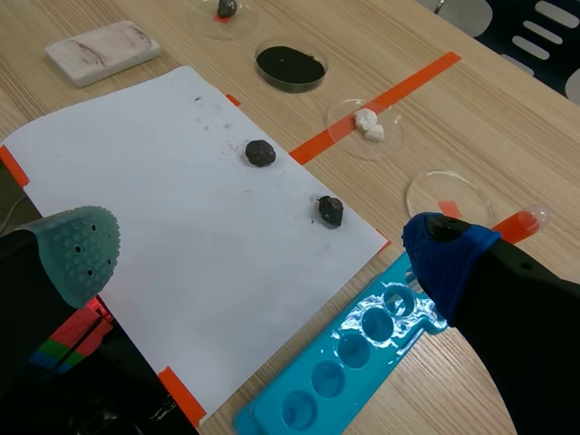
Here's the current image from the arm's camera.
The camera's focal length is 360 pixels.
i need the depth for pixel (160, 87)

The estimated depth of pixel (160, 87) from the camera is 388 millimetres.

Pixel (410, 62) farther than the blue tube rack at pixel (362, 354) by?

With the blue tube rack at pixel (362, 354) set to zero depth, pixel (410, 62) sits at 233 millimetres.

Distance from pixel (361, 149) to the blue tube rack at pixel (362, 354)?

The distance of the blue tube rack at pixel (362, 354) from pixel (361, 149) is about 222 millimetres.

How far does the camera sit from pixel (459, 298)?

The depth of pixel (459, 298) is 92 millimetres.

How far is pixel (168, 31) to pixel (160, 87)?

A straight line from pixel (168, 31) to pixel (160, 87) would be 104 millimetres long.

